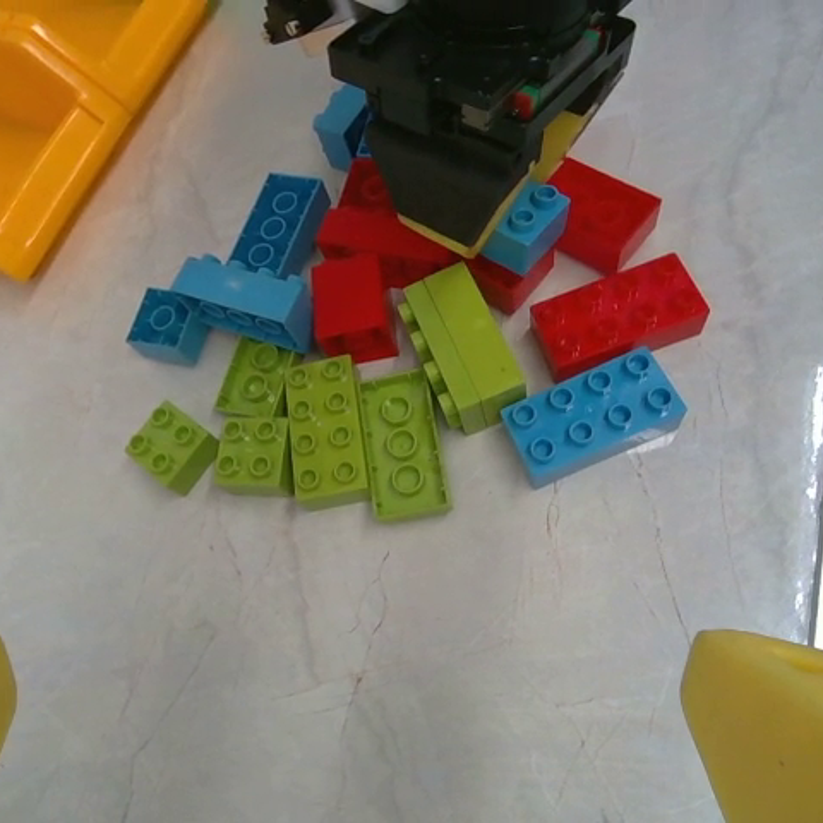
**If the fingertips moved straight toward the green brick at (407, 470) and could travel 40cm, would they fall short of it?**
No.

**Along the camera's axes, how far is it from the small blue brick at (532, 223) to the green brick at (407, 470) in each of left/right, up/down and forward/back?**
4.7cm to the left, 9.8cm down, 2.4cm forward.

